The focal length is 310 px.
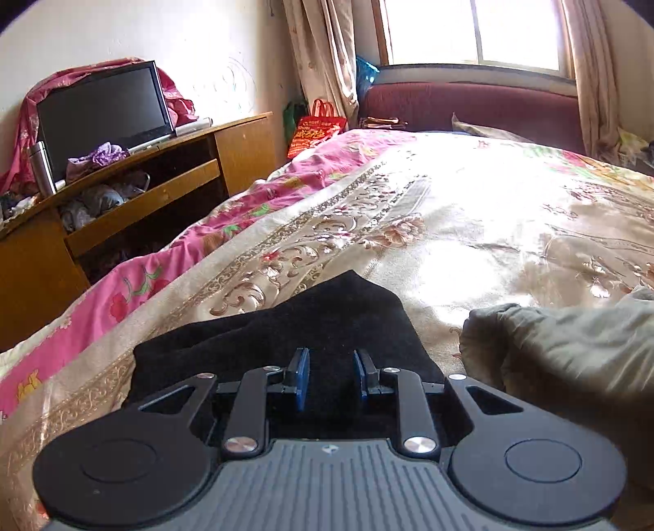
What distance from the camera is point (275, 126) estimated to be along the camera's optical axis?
2022mm

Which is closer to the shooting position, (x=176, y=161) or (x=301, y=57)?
(x=176, y=161)

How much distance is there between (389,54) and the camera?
1754 mm

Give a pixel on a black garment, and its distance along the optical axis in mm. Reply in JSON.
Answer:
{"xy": [319, 319], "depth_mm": 189}

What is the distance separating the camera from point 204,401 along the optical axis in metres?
0.076

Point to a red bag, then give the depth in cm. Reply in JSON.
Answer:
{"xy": [313, 129], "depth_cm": 194.7}

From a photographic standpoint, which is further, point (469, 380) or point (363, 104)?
point (363, 104)

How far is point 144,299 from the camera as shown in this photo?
1.066ft

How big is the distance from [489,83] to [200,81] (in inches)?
73.99

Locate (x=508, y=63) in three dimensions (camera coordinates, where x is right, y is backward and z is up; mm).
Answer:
(1273, -1462, 1559)

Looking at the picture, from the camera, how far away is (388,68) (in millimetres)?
1790

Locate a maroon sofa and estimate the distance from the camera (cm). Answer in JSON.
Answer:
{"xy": [470, 108], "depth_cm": 161.0}

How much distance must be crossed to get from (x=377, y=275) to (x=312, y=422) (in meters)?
0.194

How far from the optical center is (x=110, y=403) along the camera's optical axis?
20.4cm

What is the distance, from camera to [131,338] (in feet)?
0.891

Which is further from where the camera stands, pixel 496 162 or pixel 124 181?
pixel 124 181

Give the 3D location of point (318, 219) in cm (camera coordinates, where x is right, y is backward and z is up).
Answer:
(-1.8, -45.3, 9.4)

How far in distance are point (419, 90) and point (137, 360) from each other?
7.100 feet

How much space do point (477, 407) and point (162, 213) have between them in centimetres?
112.4

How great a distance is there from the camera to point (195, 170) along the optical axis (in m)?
0.943
